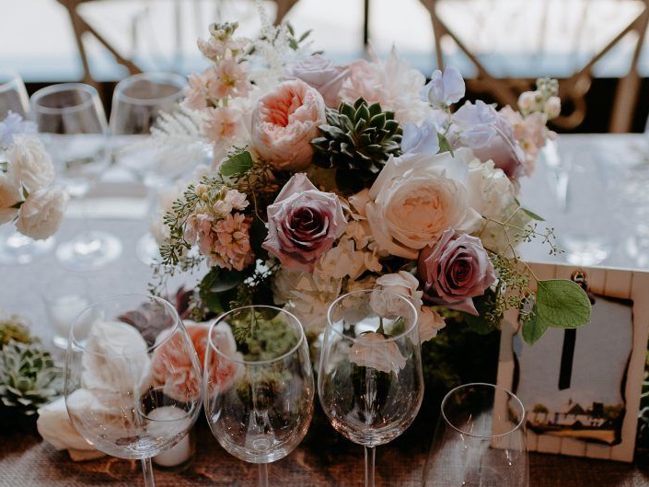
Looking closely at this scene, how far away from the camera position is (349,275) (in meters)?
0.93

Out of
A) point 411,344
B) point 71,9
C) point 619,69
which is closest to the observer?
point 411,344

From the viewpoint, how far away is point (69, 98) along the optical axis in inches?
58.7

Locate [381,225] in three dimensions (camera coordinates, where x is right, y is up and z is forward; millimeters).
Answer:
(58, 19, 913)

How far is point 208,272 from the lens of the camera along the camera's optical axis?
3.31 feet

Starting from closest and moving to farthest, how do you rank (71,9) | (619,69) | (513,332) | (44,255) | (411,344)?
(411,344) → (513,332) → (44,255) → (71,9) → (619,69)

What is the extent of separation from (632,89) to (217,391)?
60.2 inches

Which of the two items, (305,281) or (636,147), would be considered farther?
(636,147)

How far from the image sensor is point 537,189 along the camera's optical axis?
1574mm

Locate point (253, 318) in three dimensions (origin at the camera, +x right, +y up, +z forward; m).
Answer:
(-0.07, -0.08, 0.94)

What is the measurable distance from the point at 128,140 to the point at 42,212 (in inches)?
20.7

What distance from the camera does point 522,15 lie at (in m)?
2.20

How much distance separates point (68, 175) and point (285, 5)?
2.43 ft

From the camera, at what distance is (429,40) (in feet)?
10.9

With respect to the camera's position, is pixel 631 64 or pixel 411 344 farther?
pixel 631 64

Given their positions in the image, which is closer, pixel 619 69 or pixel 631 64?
pixel 631 64

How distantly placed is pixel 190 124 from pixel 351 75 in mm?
232

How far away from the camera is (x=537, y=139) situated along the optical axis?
1.15 m

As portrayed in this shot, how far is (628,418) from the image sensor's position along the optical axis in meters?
1.08

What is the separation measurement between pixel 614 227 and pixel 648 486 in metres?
0.53

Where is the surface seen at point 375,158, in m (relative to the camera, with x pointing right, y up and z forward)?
(0.05, 0.09, 0.95)

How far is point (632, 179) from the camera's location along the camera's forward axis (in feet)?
4.92

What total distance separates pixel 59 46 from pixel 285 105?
2686 mm
